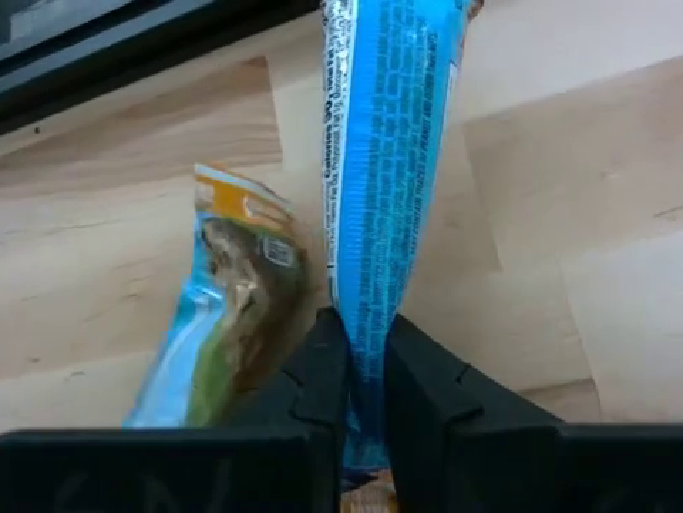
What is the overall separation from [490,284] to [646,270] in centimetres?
3.7

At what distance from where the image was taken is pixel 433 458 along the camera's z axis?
6.7cm

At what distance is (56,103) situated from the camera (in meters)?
0.172

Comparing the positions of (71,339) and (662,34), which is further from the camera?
(71,339)

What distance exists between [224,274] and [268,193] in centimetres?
3.2

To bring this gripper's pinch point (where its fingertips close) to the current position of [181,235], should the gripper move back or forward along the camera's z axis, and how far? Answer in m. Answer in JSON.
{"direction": "forward", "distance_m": 0.043}

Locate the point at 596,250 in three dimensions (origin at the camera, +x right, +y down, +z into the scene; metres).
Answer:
(0.065, -0.002, 0.119)

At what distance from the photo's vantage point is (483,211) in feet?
0.420

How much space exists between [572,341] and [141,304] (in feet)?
0.426

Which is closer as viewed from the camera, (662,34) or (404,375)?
(404,375)

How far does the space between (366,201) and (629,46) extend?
0.294ft

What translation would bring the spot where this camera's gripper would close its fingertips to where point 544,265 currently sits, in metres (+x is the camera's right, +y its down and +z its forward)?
(0.046, -0.015, 0.013)

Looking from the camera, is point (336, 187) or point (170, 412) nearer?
point (336, 187)

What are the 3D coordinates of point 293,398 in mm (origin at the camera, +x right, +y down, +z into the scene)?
(-7, 20, 65)

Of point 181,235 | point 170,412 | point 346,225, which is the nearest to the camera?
point 346,225

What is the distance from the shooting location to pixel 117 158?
0.537 feet

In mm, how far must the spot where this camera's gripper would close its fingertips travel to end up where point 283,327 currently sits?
36

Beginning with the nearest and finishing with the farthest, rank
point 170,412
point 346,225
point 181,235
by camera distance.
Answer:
point 346,225 → point 170,412 → point 181,235

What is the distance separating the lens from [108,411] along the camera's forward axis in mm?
150

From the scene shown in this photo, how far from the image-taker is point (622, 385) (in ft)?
0.374

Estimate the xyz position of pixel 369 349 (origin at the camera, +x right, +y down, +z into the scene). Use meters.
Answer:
(0.005, 0.018, 0.092)

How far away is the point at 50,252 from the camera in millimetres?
166

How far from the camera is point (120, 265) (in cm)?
15.7

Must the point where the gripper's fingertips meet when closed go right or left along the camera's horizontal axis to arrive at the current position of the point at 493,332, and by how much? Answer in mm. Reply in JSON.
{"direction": "right", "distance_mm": 33}

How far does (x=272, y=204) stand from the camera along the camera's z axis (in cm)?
13.8

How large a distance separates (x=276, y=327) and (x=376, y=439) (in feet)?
0.171

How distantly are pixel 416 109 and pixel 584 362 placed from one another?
7.5 centimetres
